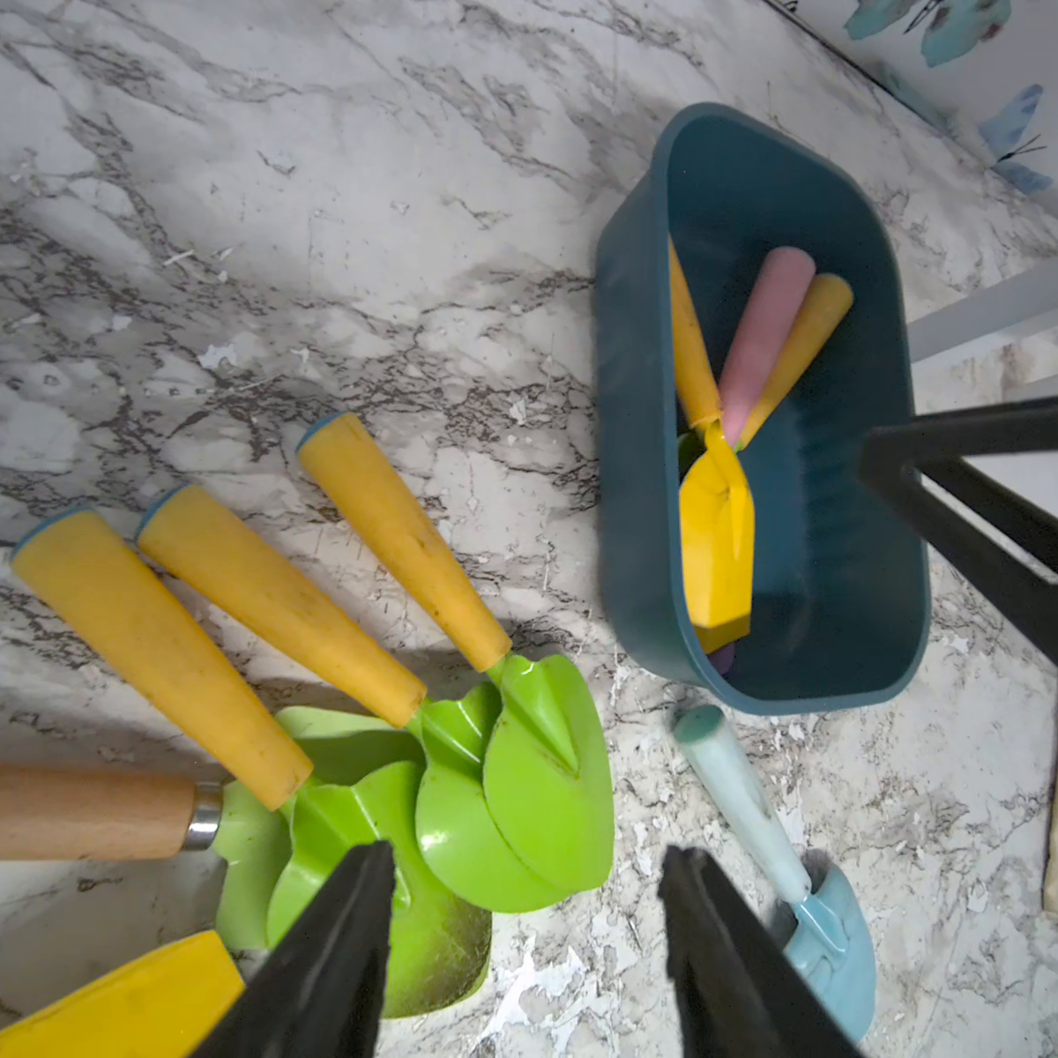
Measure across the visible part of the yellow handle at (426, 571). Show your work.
Actual size ≈ 10.1 cm
Edge pixels: (317, 426), (495, 663)
Size in the image = sqrt((495 - 317)^2 + (663 - 426)^2) = 296 px
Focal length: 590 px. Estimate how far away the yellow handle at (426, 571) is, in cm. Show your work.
Distance from the camera = focal length * actual size / size in the image = 590 * 10.1 / 296 = 20.1 cm
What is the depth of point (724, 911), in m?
0.08
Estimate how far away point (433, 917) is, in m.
0.20
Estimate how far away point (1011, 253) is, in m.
0.53
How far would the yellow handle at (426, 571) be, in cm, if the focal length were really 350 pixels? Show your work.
Distance from the camera = focal length * actual size / size in the image = 350 * 10.1 / 296 = 11.9 cm
